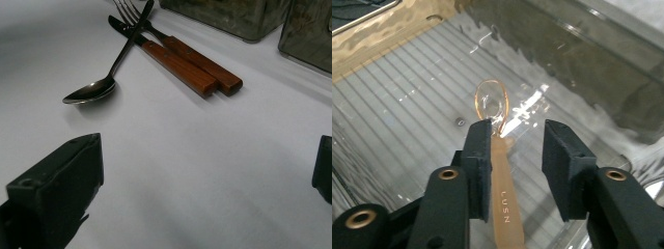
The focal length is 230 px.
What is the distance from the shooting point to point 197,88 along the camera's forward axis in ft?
0.565

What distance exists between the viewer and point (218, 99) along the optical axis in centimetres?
17.4

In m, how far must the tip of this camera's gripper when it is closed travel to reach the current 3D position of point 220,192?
0.039

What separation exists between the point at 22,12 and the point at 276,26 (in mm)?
351

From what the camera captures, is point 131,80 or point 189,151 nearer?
point 189,151

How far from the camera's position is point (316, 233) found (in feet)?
0.349

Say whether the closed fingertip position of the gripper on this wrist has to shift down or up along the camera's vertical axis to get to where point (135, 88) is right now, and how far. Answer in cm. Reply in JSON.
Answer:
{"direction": "up", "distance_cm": 3.8}

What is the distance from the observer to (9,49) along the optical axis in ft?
0.917

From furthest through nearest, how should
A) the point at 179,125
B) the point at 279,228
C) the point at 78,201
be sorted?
the point at 179,125 → the point at 279,228 → the point at 78,201

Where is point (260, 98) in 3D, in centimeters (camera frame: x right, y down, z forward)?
(7.4, -2.1, 16.9)

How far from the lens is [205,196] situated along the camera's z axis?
128 millimetres

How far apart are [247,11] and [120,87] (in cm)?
13.3

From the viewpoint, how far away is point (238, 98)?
0.173m

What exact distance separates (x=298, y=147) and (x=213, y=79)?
7.7 cm

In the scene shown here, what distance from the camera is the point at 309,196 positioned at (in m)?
0.118

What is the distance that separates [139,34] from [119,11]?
0.077m

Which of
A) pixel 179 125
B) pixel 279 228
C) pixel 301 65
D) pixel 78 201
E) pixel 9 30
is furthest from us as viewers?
pixel 9 30

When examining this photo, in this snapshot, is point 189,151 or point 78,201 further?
point 189,151

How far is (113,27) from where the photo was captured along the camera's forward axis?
0.902 feet

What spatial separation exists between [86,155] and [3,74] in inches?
9.01

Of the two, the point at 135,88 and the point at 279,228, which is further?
the point at 135,88

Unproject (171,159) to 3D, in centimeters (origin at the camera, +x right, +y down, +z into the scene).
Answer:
(0.4, 2.3, 14.8)

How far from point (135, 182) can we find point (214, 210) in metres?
0.051

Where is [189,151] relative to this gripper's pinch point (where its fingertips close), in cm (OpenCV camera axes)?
(-0.2, 1.2, 3.8)

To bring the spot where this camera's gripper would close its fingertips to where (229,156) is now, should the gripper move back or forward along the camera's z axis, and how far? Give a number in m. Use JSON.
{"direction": "forward", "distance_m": 0.031}

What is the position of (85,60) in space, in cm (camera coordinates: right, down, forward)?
(-8.2, -6.6, 23.9)

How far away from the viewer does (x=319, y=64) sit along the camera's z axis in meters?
0.174
